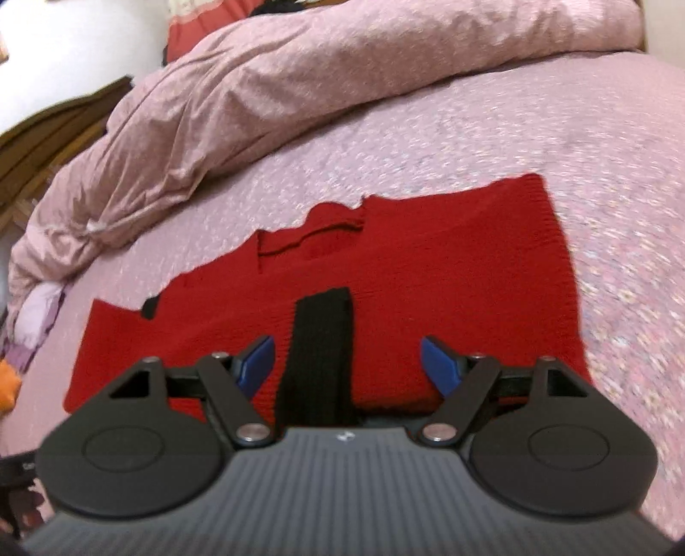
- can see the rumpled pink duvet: true
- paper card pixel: not in the image
